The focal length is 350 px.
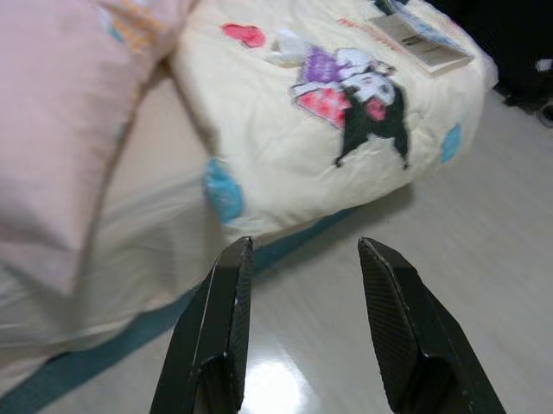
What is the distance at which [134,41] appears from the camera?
0.439 meters

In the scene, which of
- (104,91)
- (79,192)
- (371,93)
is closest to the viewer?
(79,192)

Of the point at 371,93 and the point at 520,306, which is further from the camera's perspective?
the point at 520,306

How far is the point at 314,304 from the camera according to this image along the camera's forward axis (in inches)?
33.58

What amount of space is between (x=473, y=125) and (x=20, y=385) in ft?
3.176

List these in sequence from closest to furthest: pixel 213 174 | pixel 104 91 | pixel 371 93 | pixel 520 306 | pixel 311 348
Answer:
pixel 104 91 < pixel 213 174 < pixel 371 93 < pixel 311 348 < pixel 520 306

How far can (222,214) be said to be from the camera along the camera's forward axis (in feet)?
1.498

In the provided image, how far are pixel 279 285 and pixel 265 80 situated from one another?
518mm

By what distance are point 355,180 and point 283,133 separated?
15.4 cm

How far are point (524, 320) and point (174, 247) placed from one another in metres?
0.912

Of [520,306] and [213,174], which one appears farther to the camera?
[520,306]

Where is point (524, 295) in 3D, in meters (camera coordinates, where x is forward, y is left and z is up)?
(0.933, -0.669, -0.250)

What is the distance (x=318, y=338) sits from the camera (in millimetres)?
809

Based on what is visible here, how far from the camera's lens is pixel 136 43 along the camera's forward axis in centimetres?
44.2

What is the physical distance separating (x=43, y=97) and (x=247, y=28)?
0.396 metres

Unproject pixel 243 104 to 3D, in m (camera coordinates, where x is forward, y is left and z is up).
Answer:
(0.487, 0.044, 0.136)

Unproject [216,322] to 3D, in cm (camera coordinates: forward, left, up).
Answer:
(7.5, 1.3, -2.6)

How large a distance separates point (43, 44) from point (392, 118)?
501 mm

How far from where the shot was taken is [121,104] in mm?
404

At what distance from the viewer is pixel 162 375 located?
0.066m

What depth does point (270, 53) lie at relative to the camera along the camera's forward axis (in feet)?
1.884

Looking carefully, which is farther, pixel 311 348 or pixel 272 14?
pixel 311 348

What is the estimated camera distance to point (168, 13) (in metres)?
0.477
